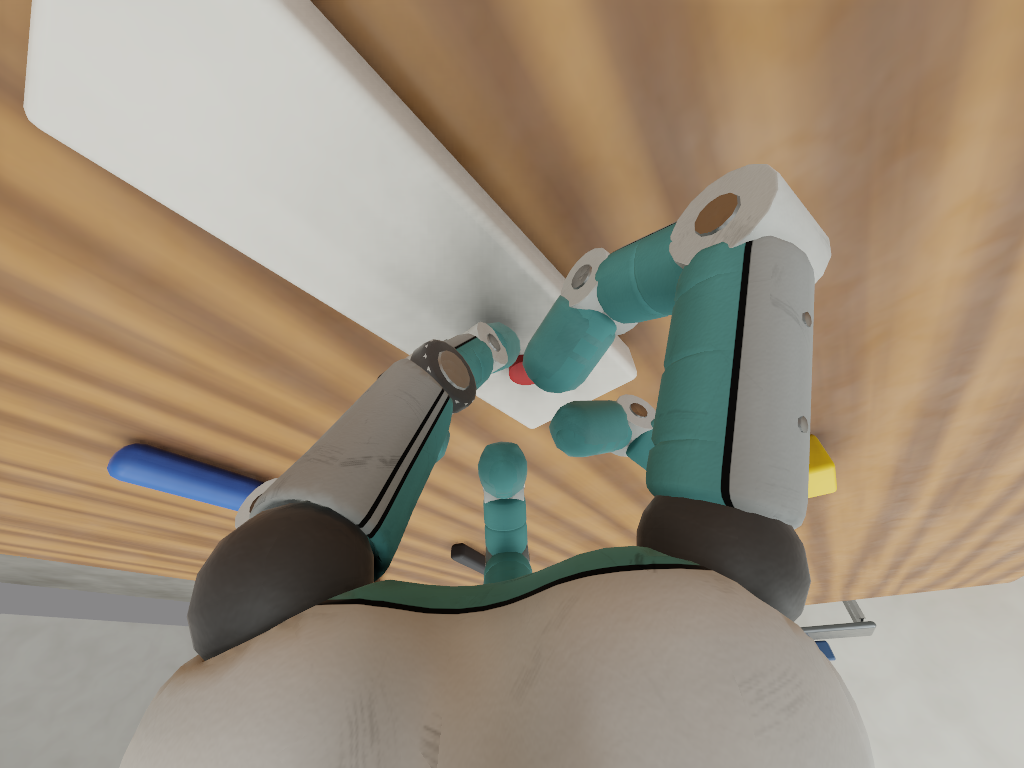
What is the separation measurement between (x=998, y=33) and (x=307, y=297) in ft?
0.772

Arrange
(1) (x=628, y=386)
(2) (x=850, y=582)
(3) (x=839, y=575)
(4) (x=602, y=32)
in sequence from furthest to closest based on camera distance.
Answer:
(2) (x=850, y=582) → (3) (x=839, y=575) → (1) (x=628, y=386) → (4) (x=602, y=32)

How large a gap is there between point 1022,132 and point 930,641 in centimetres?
541.0

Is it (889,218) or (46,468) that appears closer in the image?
(889,218)

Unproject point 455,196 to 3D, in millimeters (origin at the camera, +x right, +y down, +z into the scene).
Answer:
(-17, -55, 105)

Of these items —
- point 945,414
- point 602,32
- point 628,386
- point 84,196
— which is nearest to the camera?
point 602,32

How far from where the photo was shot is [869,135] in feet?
0.378

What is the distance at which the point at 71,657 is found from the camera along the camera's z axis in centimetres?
537.1

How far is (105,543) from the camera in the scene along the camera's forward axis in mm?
392

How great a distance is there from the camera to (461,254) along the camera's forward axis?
0.390ft

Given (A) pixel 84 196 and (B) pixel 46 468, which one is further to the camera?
(B) pixel 46 468

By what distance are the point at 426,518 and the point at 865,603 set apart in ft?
17.458

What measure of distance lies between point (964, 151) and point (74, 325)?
35.6cm

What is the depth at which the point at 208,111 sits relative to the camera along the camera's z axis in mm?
88

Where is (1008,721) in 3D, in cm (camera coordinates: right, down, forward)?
(396.3, 269.4, 286.8)

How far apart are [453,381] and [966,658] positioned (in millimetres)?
5539

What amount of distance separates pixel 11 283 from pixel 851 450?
19.47 inches

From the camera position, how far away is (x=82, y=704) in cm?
528.6

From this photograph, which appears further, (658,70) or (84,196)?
(84,196)

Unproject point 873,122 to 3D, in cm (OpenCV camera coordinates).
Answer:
(11.3, -8.2, 11.2)

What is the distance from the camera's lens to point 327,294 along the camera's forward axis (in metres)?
0.129

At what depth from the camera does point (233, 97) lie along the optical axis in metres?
0.086

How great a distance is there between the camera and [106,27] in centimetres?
7.6
